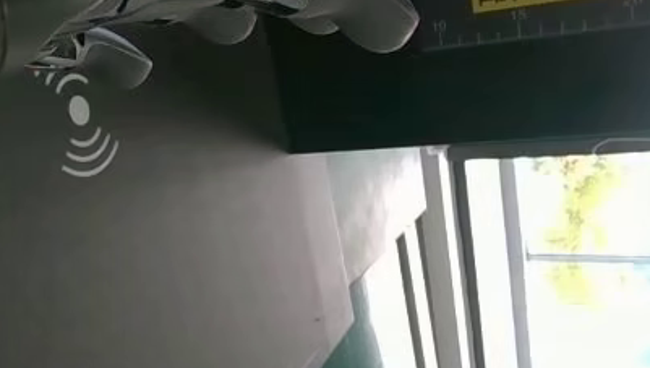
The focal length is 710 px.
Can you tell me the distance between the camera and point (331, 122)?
0.392 metres

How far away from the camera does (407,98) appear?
368 millimetres

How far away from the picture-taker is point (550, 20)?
0.328 meters

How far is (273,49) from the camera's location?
0.393m

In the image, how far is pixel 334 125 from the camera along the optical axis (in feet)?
1.288

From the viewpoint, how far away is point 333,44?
0.376m

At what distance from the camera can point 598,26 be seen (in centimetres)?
32.0

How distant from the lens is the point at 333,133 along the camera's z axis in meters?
0.395
